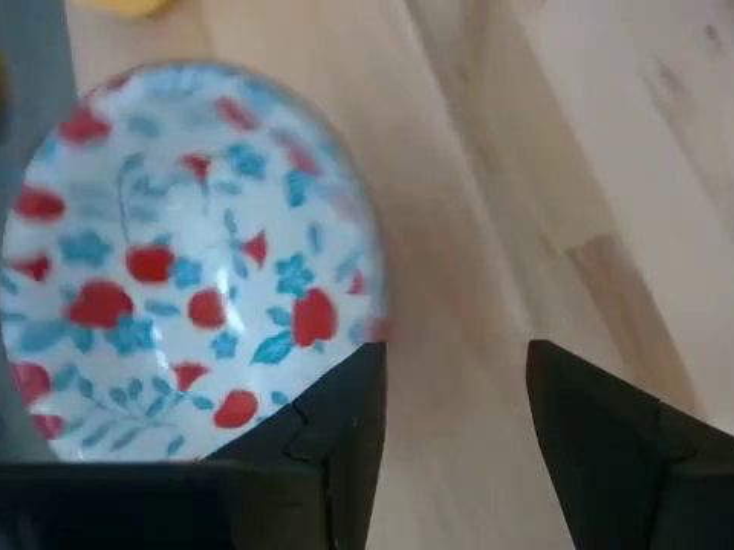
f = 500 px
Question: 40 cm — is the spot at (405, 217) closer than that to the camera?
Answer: Yes

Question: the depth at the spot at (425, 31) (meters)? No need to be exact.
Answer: About 0.34 m from the camera.

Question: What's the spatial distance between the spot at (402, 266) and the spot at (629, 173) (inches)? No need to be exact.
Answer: It comes to 7 in.

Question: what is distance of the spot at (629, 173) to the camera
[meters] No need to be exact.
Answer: I'd say 0.26 m.

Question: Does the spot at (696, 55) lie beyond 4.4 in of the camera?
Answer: Yes

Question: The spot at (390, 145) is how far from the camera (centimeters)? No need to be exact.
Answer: Somewhere near 17 cm.

